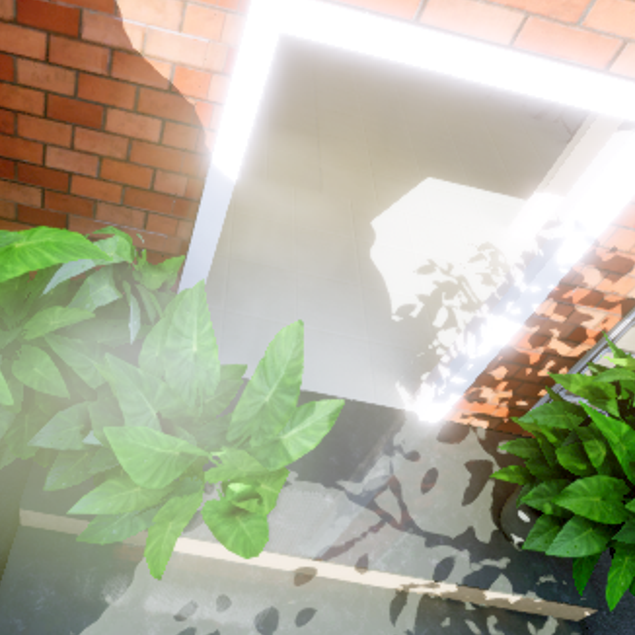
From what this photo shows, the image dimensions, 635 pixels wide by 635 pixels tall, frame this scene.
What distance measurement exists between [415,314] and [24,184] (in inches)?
115

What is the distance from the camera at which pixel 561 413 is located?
10.3 feet

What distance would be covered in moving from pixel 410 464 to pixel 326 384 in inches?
25.8

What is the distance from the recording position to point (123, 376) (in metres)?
1.70

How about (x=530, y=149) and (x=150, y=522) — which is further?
(x=530, y=149)

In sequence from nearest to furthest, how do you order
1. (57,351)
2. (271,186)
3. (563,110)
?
(57,351)
(271,186)
(563,110)

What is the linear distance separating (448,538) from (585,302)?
1416 mm

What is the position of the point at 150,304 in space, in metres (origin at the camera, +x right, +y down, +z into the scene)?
(-0.65, -0.05, 2.34)

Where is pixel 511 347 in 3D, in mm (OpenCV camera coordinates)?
(1011, 143, 3620)

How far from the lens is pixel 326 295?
14.8ft

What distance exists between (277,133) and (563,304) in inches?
131

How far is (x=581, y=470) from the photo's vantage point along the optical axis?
9.50ft

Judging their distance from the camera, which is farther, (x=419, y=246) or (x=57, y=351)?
(x=419, y=246)

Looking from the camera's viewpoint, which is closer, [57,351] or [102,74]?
[57,351]

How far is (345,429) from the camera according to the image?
3812mm

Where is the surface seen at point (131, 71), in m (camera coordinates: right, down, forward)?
(-0.73, -0.97, 2.29)

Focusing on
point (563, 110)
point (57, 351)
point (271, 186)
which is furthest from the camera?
point (563, 110)

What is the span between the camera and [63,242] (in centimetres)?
190

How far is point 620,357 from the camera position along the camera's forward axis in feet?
10.4

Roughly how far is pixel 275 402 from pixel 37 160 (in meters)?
1.66

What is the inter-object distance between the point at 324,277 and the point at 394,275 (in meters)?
0.60

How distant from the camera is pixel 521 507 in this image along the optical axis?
11.5 feet

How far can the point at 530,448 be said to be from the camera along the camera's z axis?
11.0ft
